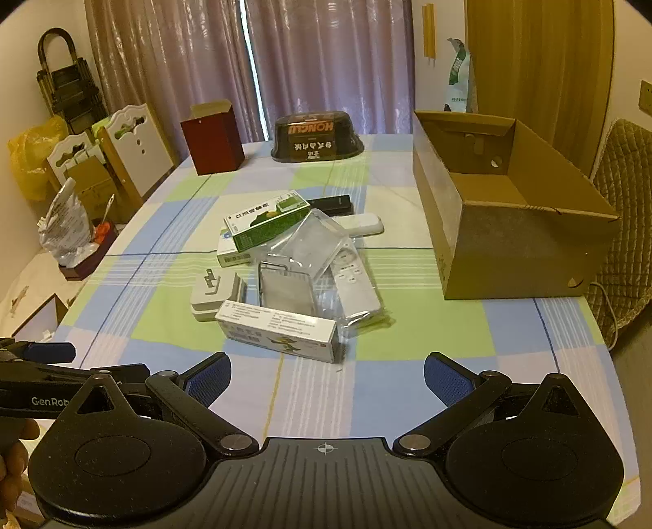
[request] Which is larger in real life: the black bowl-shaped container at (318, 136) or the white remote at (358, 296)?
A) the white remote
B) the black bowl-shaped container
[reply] B
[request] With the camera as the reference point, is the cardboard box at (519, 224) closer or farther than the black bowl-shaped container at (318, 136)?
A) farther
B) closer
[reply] B
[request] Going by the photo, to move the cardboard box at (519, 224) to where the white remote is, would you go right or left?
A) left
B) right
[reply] A
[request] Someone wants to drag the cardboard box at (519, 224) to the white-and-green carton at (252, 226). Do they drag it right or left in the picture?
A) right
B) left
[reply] B
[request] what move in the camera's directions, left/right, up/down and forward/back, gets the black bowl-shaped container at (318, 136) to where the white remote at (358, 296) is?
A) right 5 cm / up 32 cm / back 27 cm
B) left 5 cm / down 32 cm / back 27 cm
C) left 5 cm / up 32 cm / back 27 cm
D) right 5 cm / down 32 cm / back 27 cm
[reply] D
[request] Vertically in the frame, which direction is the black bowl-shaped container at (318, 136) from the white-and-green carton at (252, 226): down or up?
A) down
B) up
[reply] B
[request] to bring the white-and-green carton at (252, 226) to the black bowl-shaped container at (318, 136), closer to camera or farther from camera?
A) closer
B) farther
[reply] B
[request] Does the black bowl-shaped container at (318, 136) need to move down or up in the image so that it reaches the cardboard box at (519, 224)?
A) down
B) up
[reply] A
